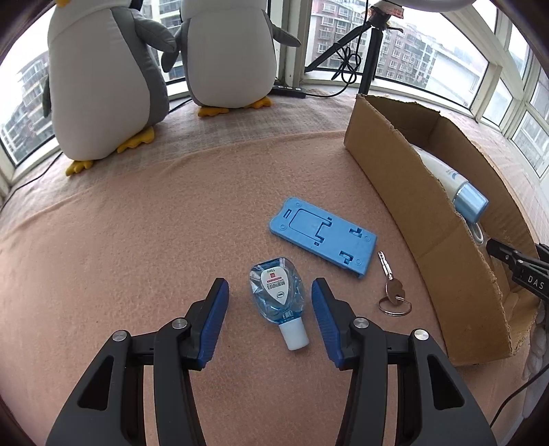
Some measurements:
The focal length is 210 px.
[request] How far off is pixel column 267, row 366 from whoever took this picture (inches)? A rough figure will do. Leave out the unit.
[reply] 4
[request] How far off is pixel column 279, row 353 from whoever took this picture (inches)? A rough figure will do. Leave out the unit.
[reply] 4
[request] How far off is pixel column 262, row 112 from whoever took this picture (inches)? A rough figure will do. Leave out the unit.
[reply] 10
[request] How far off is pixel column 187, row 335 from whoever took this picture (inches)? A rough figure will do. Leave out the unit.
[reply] 3
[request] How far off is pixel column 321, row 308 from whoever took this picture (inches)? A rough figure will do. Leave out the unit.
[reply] 4
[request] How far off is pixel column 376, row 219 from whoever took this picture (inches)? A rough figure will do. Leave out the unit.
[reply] 6
